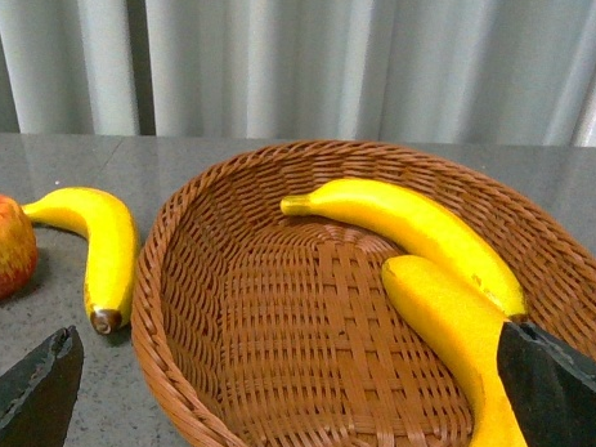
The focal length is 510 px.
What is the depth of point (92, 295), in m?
0.317
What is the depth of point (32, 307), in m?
0.352
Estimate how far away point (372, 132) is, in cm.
67.3
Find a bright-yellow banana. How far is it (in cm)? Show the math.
Pixel: (393, 210)
Opposite edges: (318, 188), (515, 277)
Apparent size = sqrt((515 - 318)^2 + (277 - 188)^2) = 216 px
Actual size ≈ 15.7 cm
Depth = focal length * actual size / apparent size = 510 * 15.7 / 216 = 37.1 cm
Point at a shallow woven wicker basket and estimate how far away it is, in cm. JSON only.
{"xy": [278, 358], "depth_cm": 29.7}
